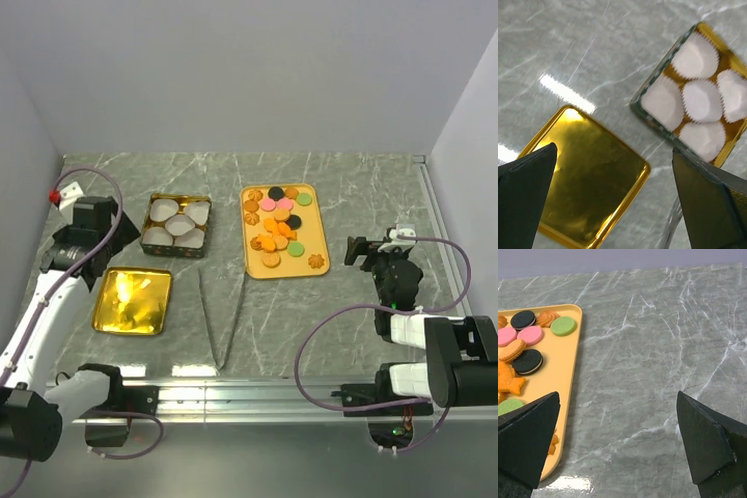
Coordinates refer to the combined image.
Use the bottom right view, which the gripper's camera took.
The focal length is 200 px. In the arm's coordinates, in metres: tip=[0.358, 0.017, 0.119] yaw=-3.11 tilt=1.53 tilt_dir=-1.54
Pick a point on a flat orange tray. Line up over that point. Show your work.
Flat orange tray: at (565, 363)
Spot straight below the gripper: (630, 445)
Error right in the image ≈ -0.099 m
Error up in the image ≈ 0.128 m
Image right, in the arm's axes = (cos(yaw), sin(yaw)) = (cos(-3.11), sin(-3.11)) = (-1.000, -0.032)
Image up, in the arm's axes = (-sin(yaw), cos(yaw)) = (0.032, -1.000)
Move = error right × image right + error up × image up = -0.099 × (-1.000, -0.032) + 0.128 × (0.032, -1.000) = (0.103, -0.125) m
Goal = tip + move = (0.358, 0.017) + (0.103, -0.125) = (0.461, -0.108) m
Distance to move = √(0.103² + (-0.125)²) = 0.162 m
Already lined up (within 0.02 m)? 0.162 ≥ 0.02, so no
